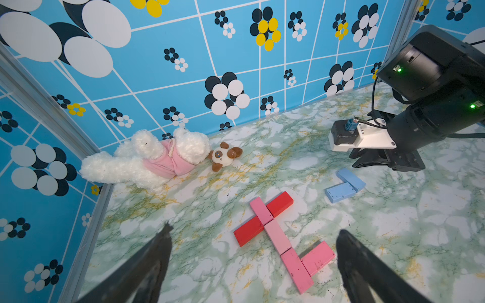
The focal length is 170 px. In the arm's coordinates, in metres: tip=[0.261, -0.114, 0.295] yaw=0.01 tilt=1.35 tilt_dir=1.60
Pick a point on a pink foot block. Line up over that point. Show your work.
Pink foot block: pixel (317, 257)
Going straight down, the gripper lands: below the image
Gap right in the image: about 0.098 m
Gap up in the image: about 0.075 m
Image right, in the arm's axes = (cos(yaw), sin(yaw)) = (cos(0.01), sin(0.01)) = (1.000, 0.010)
Image up, in the arm's axes = (-sin(yaw), cos(yaw)) = (-0.010, 1.000)
Move = gap right * image right + gap up * image up = 0.098 * (1.000, 0.010) + 0.075 * (-0.010, 1.000) = (0.097, 0.076) m
Target = tip + move = (0.261, -0.114) + (0.097, 0.076) = (0.358, -0.038) m
Distance to move = sqrt(0.097^2 + 0.076^2) = 0.123 m
Already lined up (within 0.02 m)? 0.123 >= 0.02, so no
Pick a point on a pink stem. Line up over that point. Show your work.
Pink stem: pixel (278, 236)
Going straight down, the gripper lands: below the image
Gap right in the image: about 0.030 m
Gap up in the image: about 0.114 m
Image right, in the arm's axes = (cos(yaw), sin(yaw)) = (cos(0.01), sin(0.01)) = (1.000, 0.010)
Image up, in the arm's axes = (-sin(yaw), cos(yaw)) = (-0.010, 1.000)
Move = gap right * image right + gap up * image up = 0.030 * (1.000, 0.010) + 0.114 * (-0.010, 1.000) = (0.029, 0.114) m
Target = tip + move = (0.261, -0.114) + (0.029, 0.114) = (0.290, 0.000) m
Distance to move = sqrt(0.029^2 + 0.114^2) = 0.118 m
Already lined up (within 0.02 m)? 0.118 >= 0.02, so no
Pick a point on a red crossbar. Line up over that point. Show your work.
Red crossbar: pixel (279, 203)
Going straight down, the gripper lands: below the image
Gap right in the image: about 0.042 m
Gap up in the image: about 0.185 m
Image right, in the arm's axes = (cos(yaw), sin(yaw)) = (cos(0.01), sin(0.01)) = (1.000, 0.010)
Image up, in the arm's axes = (-sin(yaw), cos(yaw)) = (-0.010, 1.000)
Move = gap right * image right + gap up * image up = 0.042 * (1.000, 0.010) + 0.185 * (-0.010, 1.000) = (0.040, 0.185) m
Target = tip + move = (0.261, -0.114) + (0.040, 0.185) = (0.301, 0.071) m
Distance to move = sqrt(0.040^2 + 0.185^2) = 0.189 m
Already lined up (within 0.02 m)? 0.189 >= 0.02, so no
